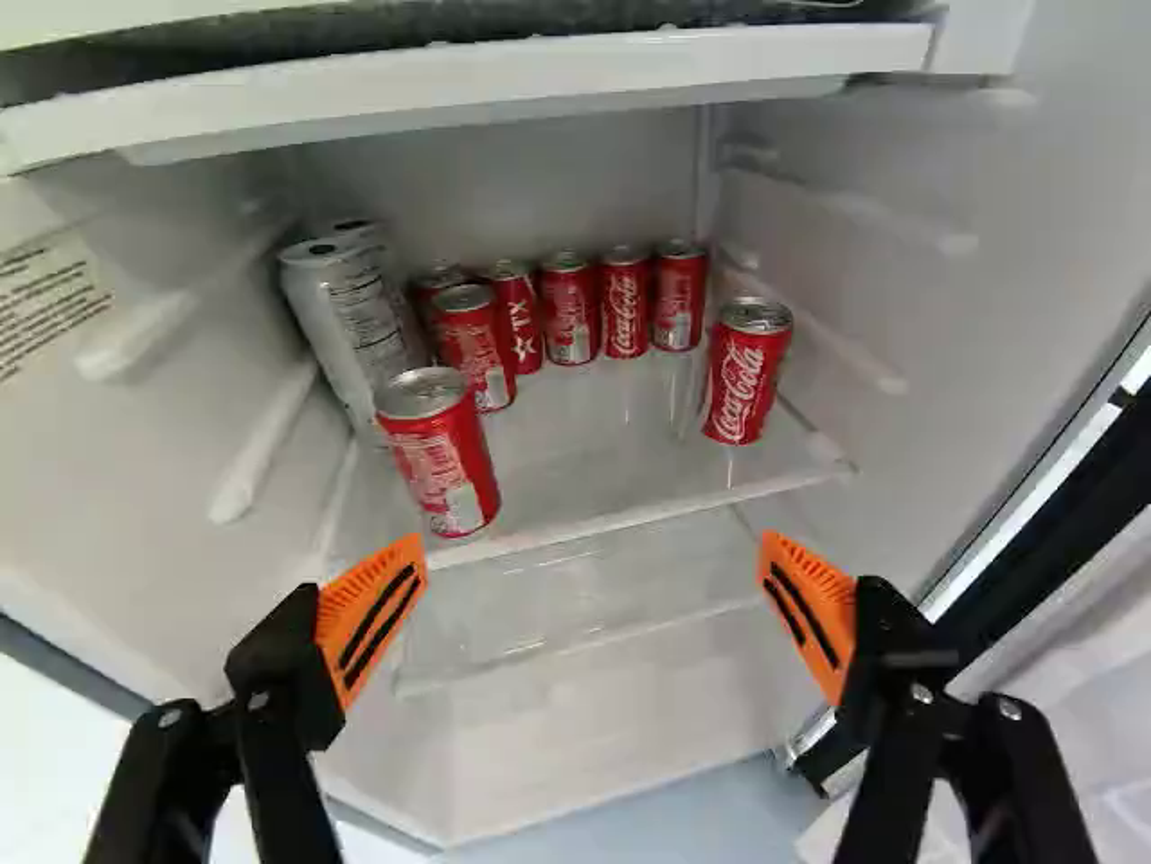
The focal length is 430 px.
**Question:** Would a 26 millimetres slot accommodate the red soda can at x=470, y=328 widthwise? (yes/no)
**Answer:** No

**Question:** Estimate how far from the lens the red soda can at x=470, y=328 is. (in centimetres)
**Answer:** 35.0 centimetres

